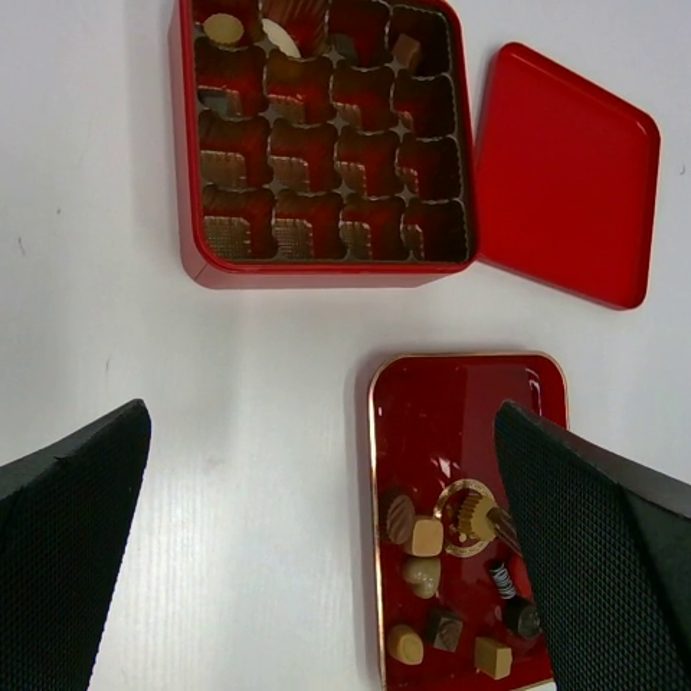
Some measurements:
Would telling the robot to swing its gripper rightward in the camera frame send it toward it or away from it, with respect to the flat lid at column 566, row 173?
Toward it
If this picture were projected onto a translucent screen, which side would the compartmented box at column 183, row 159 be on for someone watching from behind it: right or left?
Right
